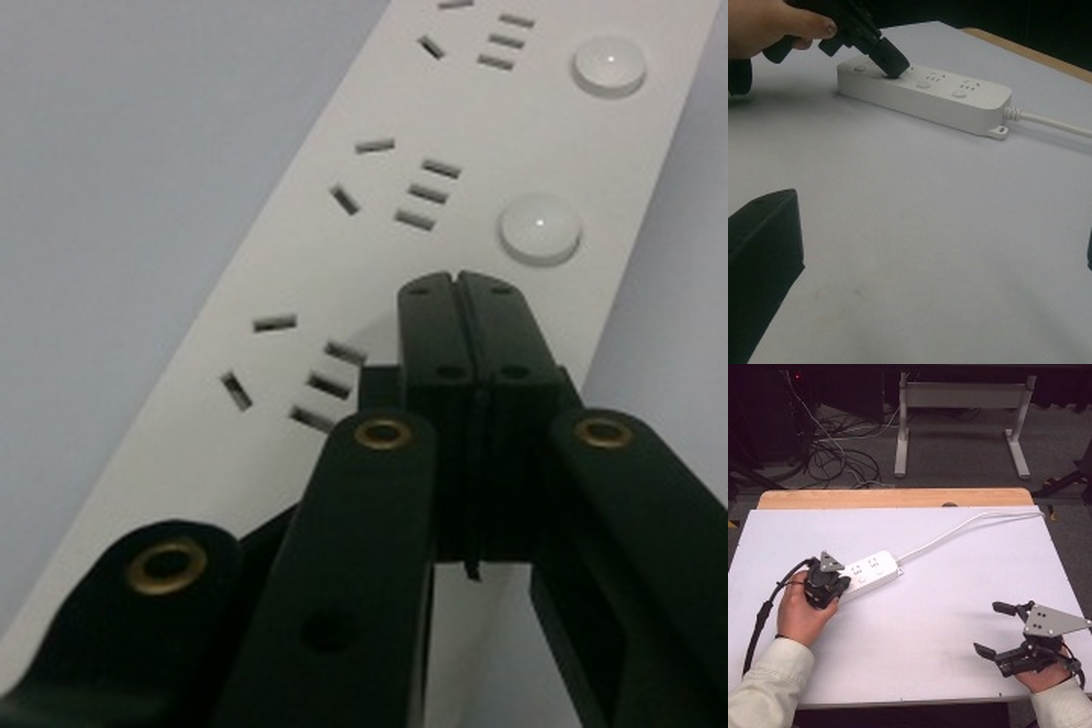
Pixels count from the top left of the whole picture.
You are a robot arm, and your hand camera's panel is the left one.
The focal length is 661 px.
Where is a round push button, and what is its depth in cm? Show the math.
Position in the image: (542, 228)
Edge pixels: (499, 230), (581, 230)
Apparent span = 581 - 499 = 82 px
Actual span ~ 1.5 cm
Depth = focal length * actual span / apparent span = 661 * 1.5 / 82 = 12.1 cm
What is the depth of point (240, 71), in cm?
18.8
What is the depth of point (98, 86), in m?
0.19
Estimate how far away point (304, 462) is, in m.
0.11
